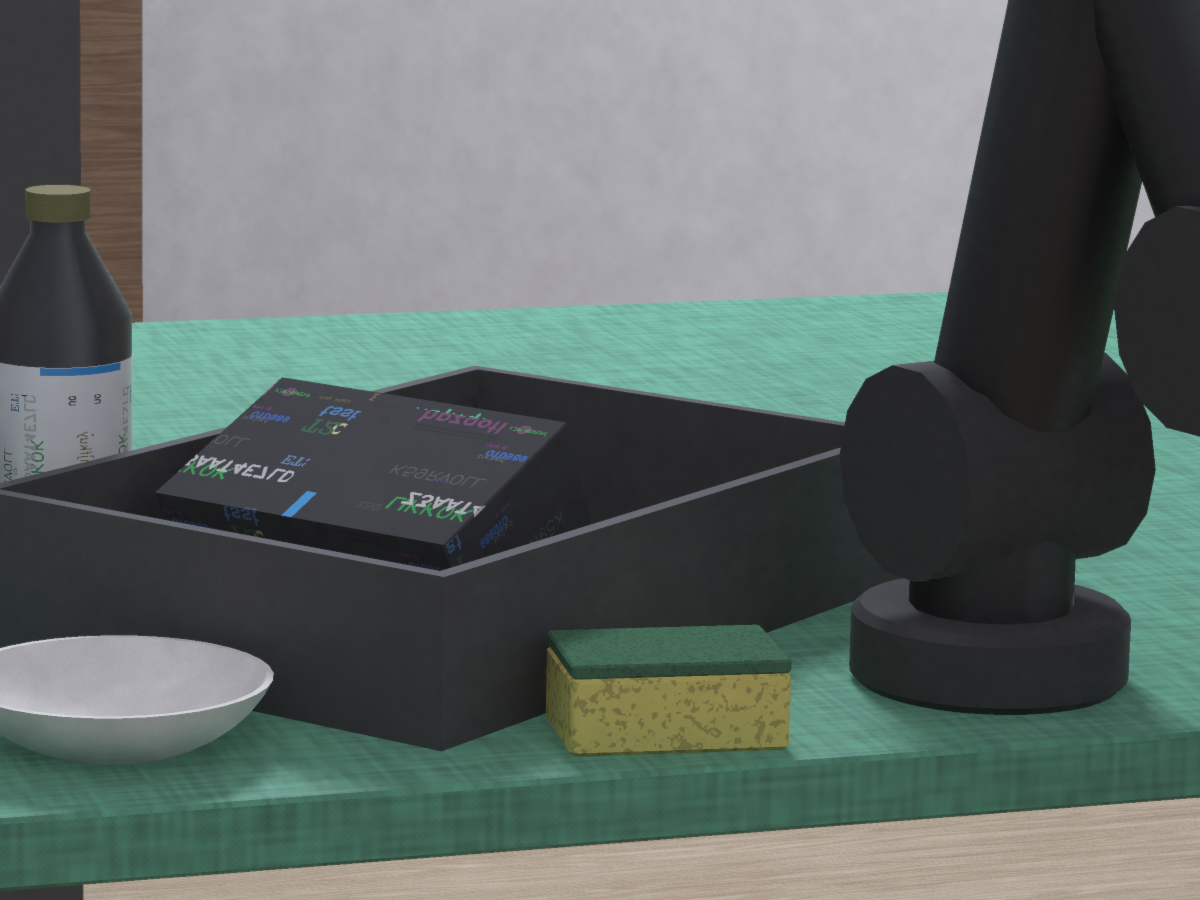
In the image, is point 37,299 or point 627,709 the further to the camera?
point 37,299

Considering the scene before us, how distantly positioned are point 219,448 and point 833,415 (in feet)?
1.96

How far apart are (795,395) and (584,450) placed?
0.38m

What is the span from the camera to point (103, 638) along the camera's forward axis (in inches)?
74.77

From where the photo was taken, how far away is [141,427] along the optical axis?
247.5 cm

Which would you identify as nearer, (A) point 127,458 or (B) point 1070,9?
(B) point 1070,9

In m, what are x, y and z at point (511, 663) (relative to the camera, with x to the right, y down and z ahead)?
(-0.038, 0.091, 1.880)

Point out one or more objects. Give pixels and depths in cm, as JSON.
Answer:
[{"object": "sponge", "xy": [668, 690], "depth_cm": 184.1}]

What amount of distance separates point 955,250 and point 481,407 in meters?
3.14

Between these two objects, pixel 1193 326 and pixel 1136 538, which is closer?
pixel 1193 326

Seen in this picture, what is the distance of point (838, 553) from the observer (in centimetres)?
209.7

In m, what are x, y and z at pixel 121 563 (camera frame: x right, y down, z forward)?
(-0.209, 0.050, 1.930)

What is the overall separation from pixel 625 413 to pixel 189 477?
0.29 meters

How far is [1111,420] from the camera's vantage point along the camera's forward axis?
1.93 meters

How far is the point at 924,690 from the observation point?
192.3cm

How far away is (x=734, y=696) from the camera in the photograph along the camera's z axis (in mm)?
1847

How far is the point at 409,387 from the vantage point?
2.22 meters

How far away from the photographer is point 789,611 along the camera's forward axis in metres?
2.07
